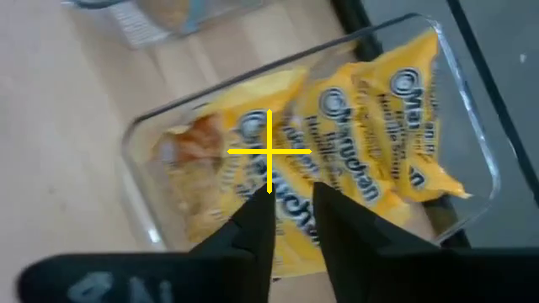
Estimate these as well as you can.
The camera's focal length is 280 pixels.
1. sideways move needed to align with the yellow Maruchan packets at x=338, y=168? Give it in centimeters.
Maybe 4.1 centimetres to the right.
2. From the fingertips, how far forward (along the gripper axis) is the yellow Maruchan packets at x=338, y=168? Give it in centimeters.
9.5 centimetres ahead.
